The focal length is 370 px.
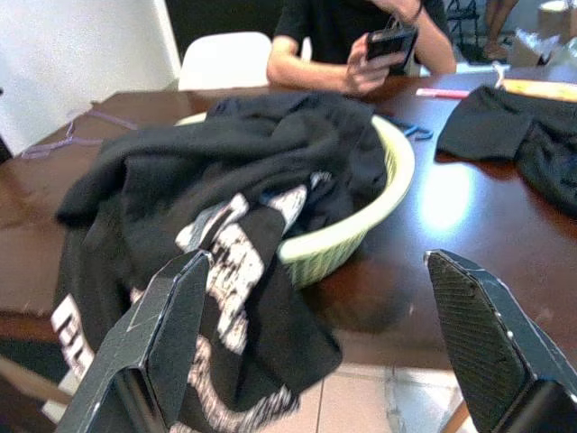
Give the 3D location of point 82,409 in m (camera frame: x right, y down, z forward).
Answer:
(-0.034, 0.033, 0.061)

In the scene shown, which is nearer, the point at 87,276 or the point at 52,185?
the point at 87,276

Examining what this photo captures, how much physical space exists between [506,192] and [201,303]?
0.394 m

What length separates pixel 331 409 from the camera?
0.866m

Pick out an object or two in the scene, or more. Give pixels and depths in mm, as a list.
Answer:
- green basket (360,225): 251 mm

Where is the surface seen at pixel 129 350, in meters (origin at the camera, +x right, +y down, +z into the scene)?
(-0.030, 0.026, 0.070)

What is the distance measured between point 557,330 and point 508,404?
0.791ft

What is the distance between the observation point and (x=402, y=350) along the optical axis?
27.3cm

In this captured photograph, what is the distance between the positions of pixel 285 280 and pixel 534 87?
64.9cm

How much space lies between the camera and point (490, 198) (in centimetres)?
39.1

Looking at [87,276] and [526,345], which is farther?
[87,276]

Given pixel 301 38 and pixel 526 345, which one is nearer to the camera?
pixel 526 345

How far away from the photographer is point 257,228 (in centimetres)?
23.1

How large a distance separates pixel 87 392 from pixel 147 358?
1.0 centimetres

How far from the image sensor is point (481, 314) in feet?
0.266

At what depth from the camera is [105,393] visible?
63mm

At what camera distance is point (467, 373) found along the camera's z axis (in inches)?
3.40

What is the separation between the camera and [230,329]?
19.9 centimetres
